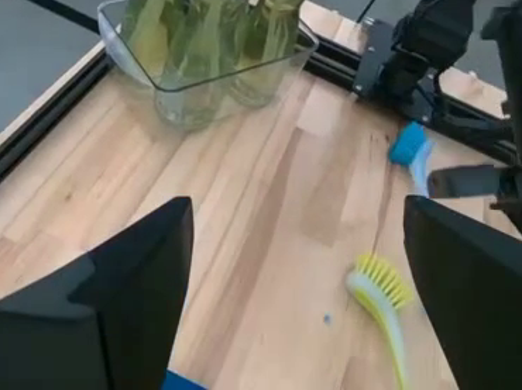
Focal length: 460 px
(1) Keeping the camera still, which direction would the yellow-green brush at 374,283 have to move to be centred left-to-right in the image? Pick left or right.
A. left
B. right
Solution: A. left
(2) Would the gripper's fingertips be short of the yellow-green brush at 374,283 after a 70cm push forward?
A. No
B. Yes
Solution: A. No
